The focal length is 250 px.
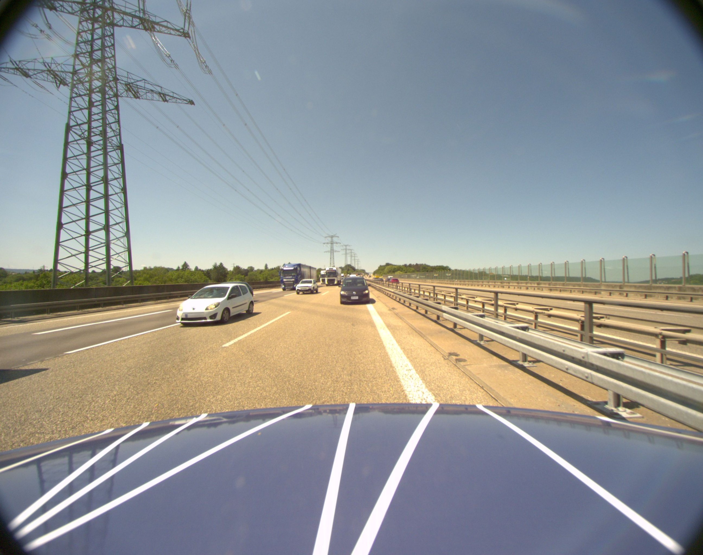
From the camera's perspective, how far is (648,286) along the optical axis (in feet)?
66.0

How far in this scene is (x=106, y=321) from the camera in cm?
1142

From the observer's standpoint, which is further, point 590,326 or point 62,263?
point 62,263

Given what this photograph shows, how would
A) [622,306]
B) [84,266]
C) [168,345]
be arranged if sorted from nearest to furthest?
[168,345], [622,306], [84,266]

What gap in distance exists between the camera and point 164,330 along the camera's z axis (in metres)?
8.76

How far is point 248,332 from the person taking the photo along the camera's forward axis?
26.8 ft

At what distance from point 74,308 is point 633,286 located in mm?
41187

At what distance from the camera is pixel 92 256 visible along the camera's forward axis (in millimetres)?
36954

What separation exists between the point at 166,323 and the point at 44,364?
517cm

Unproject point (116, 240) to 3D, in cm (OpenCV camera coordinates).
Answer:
(-3779, -633, 3949)

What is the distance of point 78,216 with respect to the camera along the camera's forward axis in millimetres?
36650

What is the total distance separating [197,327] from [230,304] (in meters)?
1.36

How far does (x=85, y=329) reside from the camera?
9518 millimetres

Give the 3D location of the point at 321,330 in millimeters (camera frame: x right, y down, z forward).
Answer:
(-1019, 1629, 8061)

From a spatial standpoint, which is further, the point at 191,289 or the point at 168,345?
the point at 191,289

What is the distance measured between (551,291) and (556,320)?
101 ft

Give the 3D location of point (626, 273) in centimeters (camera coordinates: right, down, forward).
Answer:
(2417, -60, 2184)

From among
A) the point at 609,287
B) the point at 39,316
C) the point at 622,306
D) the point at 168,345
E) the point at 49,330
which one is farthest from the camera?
the point at 609,287

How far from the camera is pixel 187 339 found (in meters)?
7.39

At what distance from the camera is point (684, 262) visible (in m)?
18.1

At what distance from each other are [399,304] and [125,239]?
169 ft

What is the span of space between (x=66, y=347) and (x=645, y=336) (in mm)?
13330
